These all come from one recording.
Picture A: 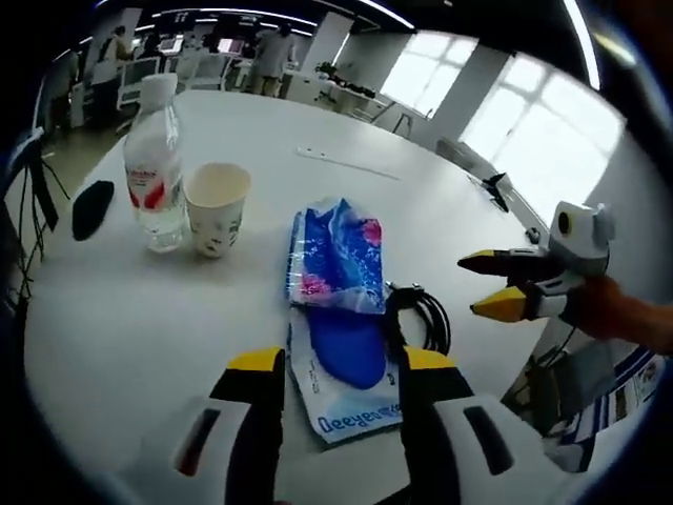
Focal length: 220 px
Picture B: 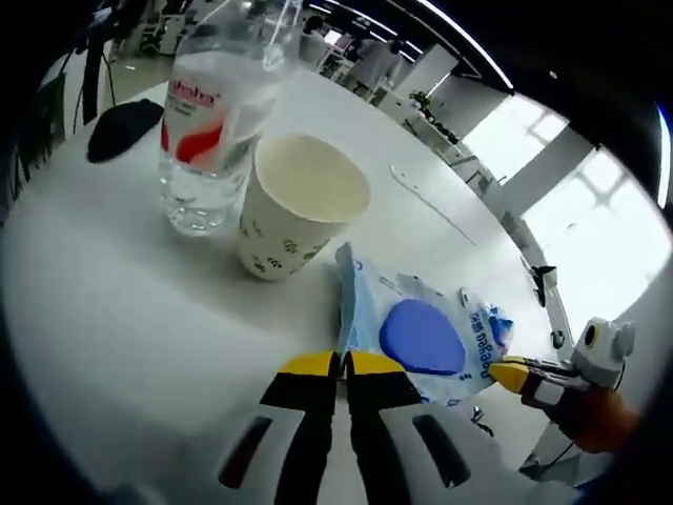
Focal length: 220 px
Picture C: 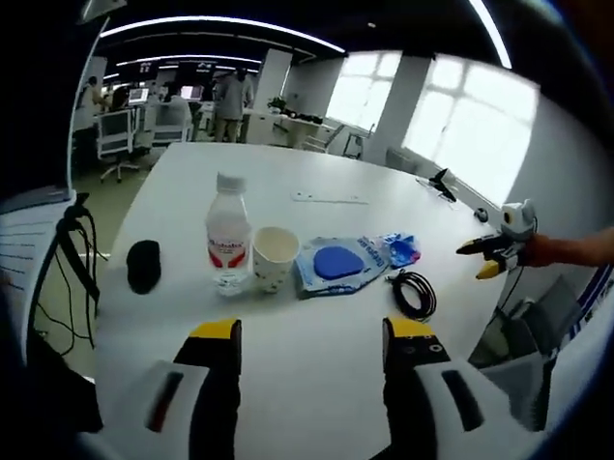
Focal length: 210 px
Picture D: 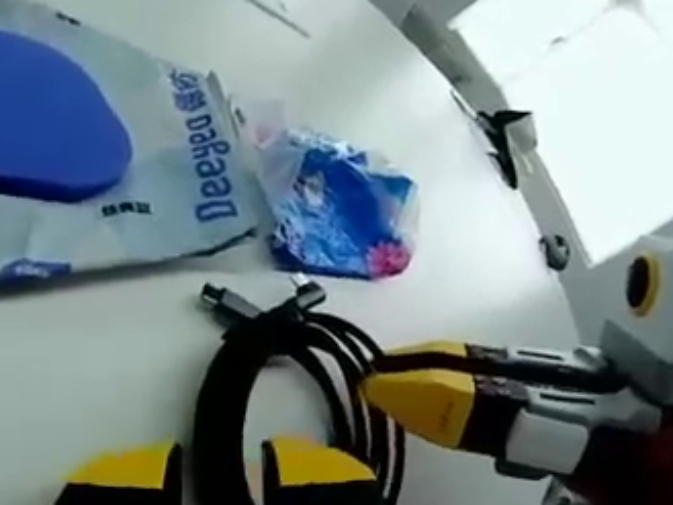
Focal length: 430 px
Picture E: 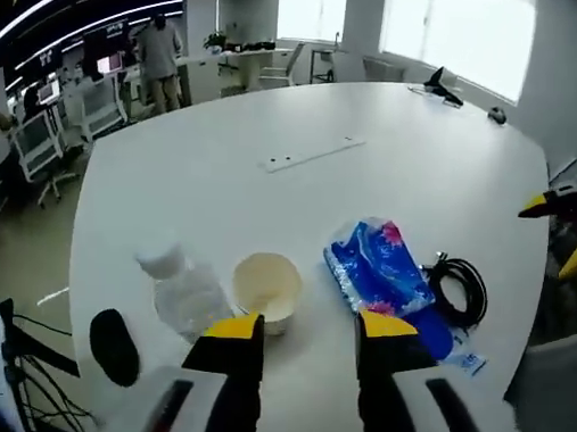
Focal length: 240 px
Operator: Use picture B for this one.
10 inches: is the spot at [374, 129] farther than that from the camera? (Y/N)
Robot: Y
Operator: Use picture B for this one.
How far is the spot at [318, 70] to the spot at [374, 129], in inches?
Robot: ~88 inches
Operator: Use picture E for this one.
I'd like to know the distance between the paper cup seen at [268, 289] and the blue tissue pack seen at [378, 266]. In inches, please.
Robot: ~5 inches
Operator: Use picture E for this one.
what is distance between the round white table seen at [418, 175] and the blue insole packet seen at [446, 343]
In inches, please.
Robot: ~16 inches
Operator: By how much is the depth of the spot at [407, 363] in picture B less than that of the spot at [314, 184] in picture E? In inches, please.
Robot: 12 inches
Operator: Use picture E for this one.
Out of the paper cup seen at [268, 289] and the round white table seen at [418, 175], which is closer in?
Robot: the paper cup
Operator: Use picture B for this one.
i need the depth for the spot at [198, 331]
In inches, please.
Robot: ~4 inches
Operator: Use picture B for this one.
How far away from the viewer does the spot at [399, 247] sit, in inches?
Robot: ~10 inches
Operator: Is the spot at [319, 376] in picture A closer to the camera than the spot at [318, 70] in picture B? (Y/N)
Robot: Y
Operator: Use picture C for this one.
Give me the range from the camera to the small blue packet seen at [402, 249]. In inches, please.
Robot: ~19 inches
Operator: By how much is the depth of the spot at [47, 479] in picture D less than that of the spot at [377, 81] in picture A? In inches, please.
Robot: 143 inches
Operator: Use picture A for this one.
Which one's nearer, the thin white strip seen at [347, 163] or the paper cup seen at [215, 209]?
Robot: the paper cup
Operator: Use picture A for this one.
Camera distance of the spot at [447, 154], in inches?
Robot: ~87 inches
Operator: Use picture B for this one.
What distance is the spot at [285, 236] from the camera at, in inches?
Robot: ~4 inches
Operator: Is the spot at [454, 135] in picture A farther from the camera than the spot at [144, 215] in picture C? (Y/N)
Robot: Y
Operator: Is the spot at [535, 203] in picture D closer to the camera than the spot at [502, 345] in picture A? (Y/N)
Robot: N
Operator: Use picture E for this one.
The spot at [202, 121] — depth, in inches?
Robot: ~28 inches
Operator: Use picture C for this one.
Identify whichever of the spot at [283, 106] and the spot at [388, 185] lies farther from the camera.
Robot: the spot at [283, 106]
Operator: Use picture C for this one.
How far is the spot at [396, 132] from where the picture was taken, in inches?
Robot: ~108 inches
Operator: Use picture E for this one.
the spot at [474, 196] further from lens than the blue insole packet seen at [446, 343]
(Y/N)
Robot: Y
